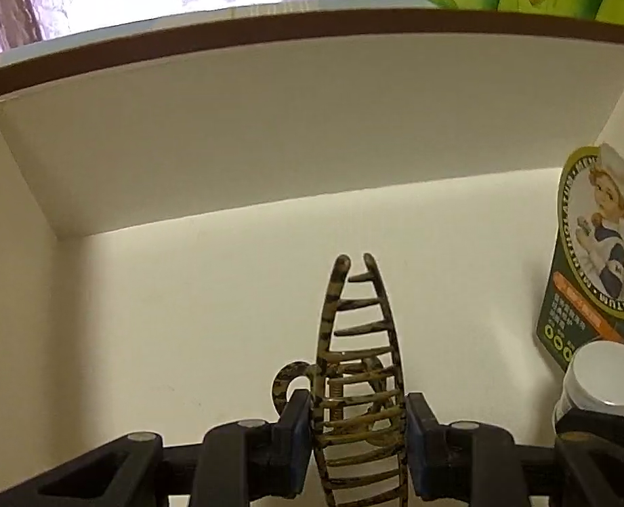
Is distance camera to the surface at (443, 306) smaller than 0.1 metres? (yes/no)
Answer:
No
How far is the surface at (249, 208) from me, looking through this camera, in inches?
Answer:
10.9 inches
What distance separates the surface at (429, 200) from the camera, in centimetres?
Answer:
28.5 centimetres
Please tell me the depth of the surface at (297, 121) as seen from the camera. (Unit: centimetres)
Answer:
23.3 centimetres
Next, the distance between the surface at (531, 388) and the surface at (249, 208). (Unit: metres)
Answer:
0.175 metres
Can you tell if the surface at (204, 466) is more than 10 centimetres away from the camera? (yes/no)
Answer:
No
